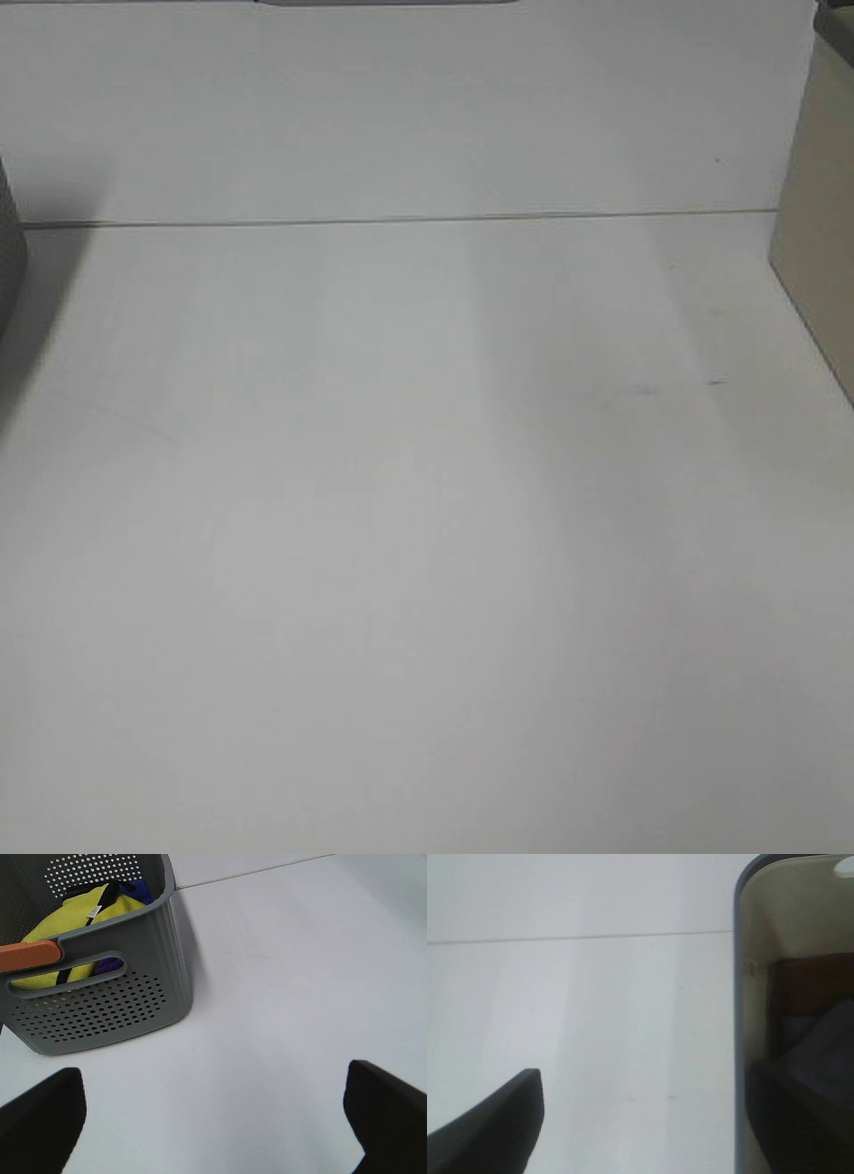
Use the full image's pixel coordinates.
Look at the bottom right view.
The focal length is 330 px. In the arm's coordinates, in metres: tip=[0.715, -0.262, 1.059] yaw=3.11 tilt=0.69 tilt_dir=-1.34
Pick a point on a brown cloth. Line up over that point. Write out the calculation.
Brown cloth: at (813, 983)
Where the gripper would land: (687, 1101)
Error right in the picture ≈ 0.152 m
Error up in the picture ≈ 0.131 m
Picture right, in the arm's axes = (cos(yaw), sin(yaw)) = (cos(3.11), sin(3.11)) = (-1.000, 0.032)
Picture up, in the arm's axes = (-sin(yaw), cos(yaw)) = (-0.032, -1.000)
Move = error right × picture right + error up × picture up = 0.152 × (-1.000, 0.032) + 0.131 × (-0.032, -1.000) = (-0.156, -0.126) m
New position = tip + move = (0.715, -0.262) + (-0.156, -0.126) = (0.559, -0.388) m
Length of the move = √((-0.156)² + (-0.126)²) = 0.201 m
Lined up before the move (within 0.02 m)? 0.201 ≥ 0.02, so no
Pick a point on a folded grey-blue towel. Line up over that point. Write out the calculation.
Folded grey-blue towel: at (820, 1046)
Where the gripper would land: (687, 1101)
Error right in the picture ≈ 0.145 m
Error up in the picture ≈ 0.056 m
Picture right, in the arm's axes = (cos(yaw), sin(yaw)) = (cos(3.11), sin(3.11)) = (-1.000, 0.032)
Picture up, in the arm's axes = (-sin(yaw), cos(yaw)) = (-0.032, -1.000)
Move = error right × picture right + error up × picture up = 0.145 × (-1.000, 0.032) + 0.056 × (-0.032, -1.000) = (-0.147, -0.051) m
New position = tip + move = (0.715, -0.262) + (-0.147, -0.051) = (0.568, -0.313) m
Length of the move = √((-0.147)² + (-0.051)²) = 0.156 m
Lined up before the move (within 0.02 m)? 0.156 ≥ 0.02, so no
